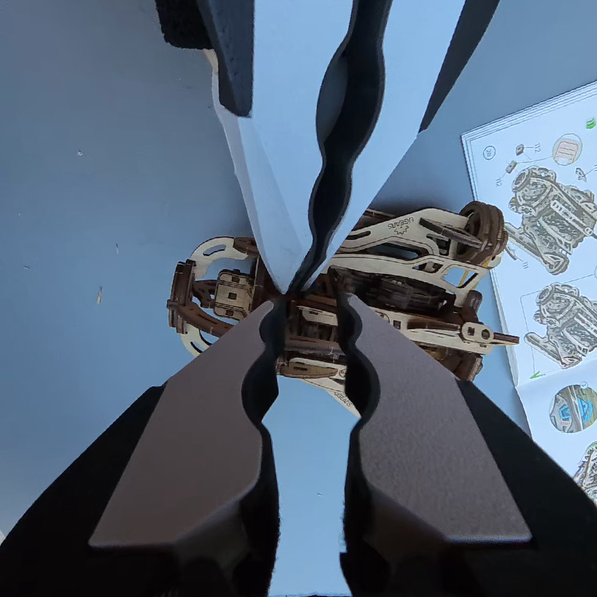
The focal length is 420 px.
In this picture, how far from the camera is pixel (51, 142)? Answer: ~21.5 centimetres.
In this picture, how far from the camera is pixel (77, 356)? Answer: ~24.5 centimetres.
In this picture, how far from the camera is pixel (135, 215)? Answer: ~22.5 centimetres.
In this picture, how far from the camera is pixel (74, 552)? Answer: ~6.1 centimetres.
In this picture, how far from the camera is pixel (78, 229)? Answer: ~22.6 centimetres.
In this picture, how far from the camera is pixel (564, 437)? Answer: ~26.2 centimetres.
